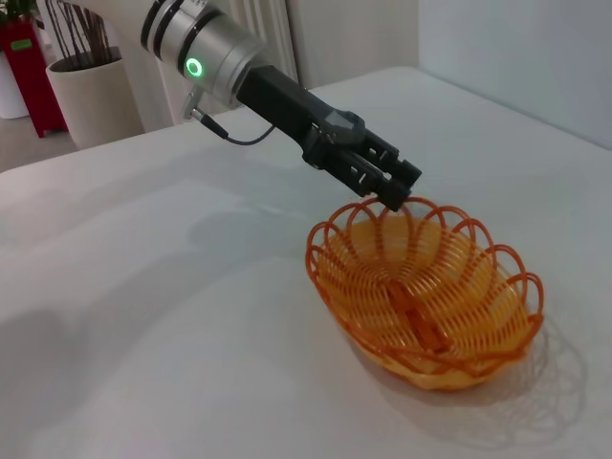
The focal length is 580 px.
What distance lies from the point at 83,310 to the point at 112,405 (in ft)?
0.38

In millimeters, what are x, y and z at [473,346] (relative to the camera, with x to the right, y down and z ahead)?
(97, 70, 350)

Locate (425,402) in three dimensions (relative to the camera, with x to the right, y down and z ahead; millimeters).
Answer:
(64, 97, 328)

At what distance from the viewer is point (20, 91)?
2671mm

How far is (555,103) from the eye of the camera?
0.59 meters

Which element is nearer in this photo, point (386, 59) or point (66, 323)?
point (66, 323)

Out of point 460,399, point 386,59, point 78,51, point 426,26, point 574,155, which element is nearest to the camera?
point 460,399

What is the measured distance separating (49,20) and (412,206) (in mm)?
2265

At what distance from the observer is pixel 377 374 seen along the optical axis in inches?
13.78

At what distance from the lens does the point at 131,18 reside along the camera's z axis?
41.1 centimetres

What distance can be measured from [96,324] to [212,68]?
0.21m

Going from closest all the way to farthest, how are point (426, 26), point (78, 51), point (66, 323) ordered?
1. point (66, 323)
2. point (426, 26)
3. point (78, 51)

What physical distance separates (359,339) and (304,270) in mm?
139

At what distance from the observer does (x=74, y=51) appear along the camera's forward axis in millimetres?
2293

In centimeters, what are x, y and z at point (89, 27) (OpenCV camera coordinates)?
(-79.3, -72.6, 208.6)

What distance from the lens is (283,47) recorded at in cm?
200.7

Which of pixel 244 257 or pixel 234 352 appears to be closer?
pixel 234 352

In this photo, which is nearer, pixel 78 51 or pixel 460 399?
pixel 460 399

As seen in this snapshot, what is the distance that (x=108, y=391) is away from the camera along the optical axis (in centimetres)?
37.2

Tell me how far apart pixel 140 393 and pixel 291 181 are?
0.930 feet

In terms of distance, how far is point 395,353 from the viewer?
11.73 inches

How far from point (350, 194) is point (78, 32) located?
80.65 inches

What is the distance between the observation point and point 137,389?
1.213ft
